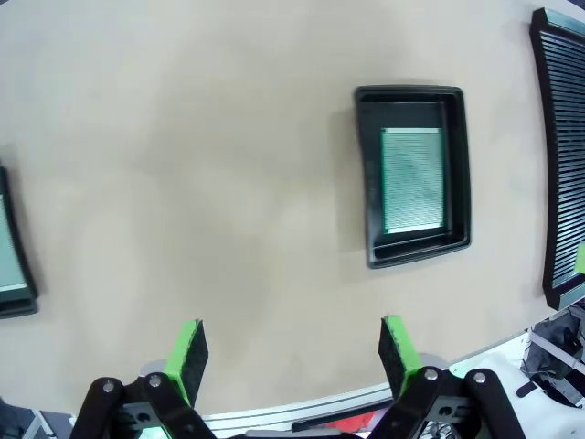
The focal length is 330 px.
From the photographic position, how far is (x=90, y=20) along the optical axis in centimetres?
26.9

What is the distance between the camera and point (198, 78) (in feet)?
1.005

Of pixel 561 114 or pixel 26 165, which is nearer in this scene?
pixel 26 165

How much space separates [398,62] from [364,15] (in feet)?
0.225

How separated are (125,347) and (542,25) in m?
0.733

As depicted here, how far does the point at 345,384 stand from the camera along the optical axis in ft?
1.333

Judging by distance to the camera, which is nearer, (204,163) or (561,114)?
(204,163)

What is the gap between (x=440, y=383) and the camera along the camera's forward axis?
0.092 meters

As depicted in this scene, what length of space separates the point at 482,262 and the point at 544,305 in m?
0.209

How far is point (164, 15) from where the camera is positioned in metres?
0.284

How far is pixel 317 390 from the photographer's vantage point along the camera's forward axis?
0.401 meters

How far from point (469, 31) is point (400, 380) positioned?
17.05 inches

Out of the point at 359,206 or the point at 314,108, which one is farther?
the point at 359,206

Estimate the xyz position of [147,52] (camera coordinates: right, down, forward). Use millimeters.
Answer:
(-153, -180, 291)

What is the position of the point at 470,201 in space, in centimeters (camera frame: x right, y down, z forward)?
(21.0, -2.6, 34.9)

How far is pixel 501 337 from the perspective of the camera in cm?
44.3

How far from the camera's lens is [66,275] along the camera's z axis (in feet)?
1.052

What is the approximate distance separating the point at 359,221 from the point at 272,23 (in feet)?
0.784

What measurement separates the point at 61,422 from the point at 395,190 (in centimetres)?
81.2

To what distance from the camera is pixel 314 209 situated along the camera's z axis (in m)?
0.352

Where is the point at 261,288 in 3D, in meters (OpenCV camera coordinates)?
(-0.034, 0.072, 0.360)
